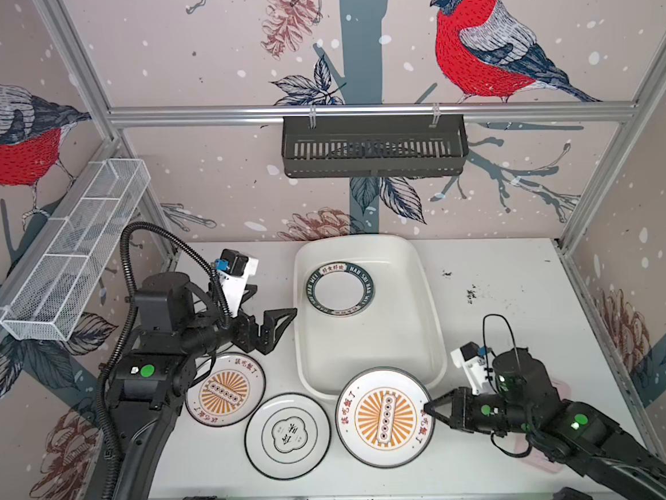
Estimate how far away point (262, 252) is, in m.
1.256
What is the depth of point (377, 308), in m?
1.081
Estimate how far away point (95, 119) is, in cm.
92.9
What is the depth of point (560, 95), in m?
0.934
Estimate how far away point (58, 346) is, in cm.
82.0
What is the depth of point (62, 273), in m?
0.759
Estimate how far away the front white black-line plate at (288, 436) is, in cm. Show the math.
Opposite edges: (257, 405), (318, 467)
Actual size ≈ 18.3 cm
Size in pixels = √((318 − 257)² + (467 − 405)²) = 87 px
Focal length ≈ 420 px
Depth = focal length × actual size / size in pixels = 420 × 18.3 / 87 = 88.3 cm
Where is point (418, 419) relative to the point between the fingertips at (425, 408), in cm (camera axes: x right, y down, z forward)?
-1.2, 1.8, -0.4
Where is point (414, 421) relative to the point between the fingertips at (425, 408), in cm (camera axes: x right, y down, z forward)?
-1.9, 2.2, -0.6
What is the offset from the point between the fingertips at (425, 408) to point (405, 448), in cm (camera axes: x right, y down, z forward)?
-4.0, 6.2, -2.5
